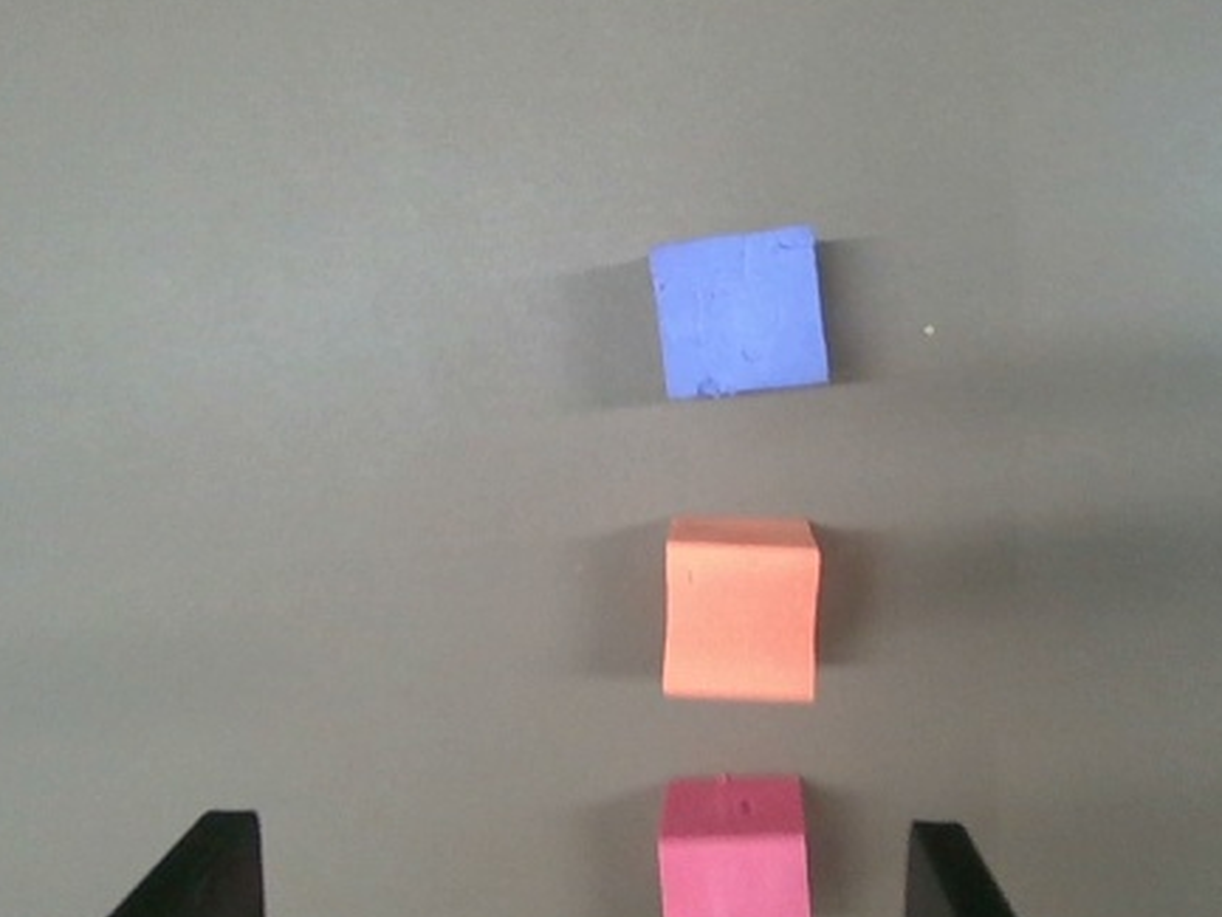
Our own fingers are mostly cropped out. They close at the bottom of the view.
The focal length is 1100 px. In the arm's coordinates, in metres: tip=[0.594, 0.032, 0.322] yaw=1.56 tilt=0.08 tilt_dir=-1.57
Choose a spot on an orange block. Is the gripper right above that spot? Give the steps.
Orange block: at (743, 577)
Going straight down, the gripper lands at: (681, 566)
Gap right in the picture: about 0.024 m
Gap up in the picture: about -0.005 m
Picture right, in the arm's axes = (cos(yaw), sin(yaw)) = (cos(1.56), sin(1.56)) = (0.011, 1.000)
Picture up, in the arm's axes = (-sin(yaw), cos(yaw)) = (-1.000, 0.011)
Move = gap right * picture right + gap up * picture up = 0.024 * (0.011, 1.000) + (-0.005) * (-1.000, 0.011) = (0.005, 0.024) m
Target = tip + move = (0.594, 0.032) + (0.005, 0.024) = (0.599, 0.056) m
Length of the move = sqrt(0.005^2 + 0.024^2) = 0.025 m
Lined up (within 0.02 m)? 0.025 >= 0.02, so no
